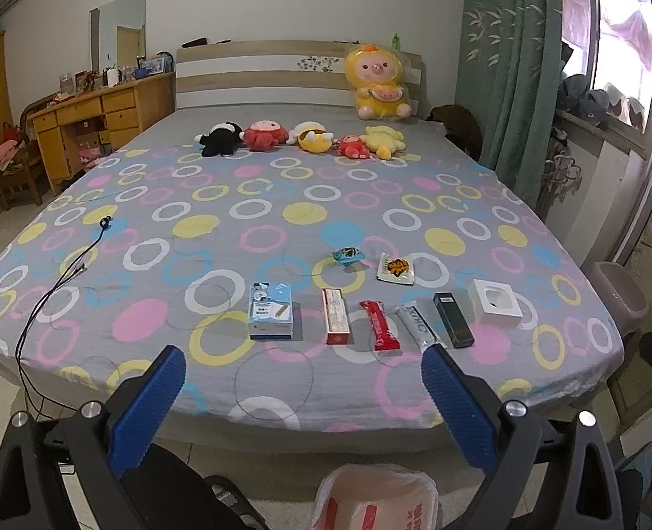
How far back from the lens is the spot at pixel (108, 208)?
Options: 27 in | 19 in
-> 27 in
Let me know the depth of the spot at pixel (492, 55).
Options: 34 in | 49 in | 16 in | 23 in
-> 49 in
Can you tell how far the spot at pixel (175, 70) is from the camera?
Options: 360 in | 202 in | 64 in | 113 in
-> 64 in
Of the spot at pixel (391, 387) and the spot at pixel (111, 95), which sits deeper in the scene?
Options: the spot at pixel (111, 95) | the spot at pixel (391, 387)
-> the spot at pixel (111, 95)
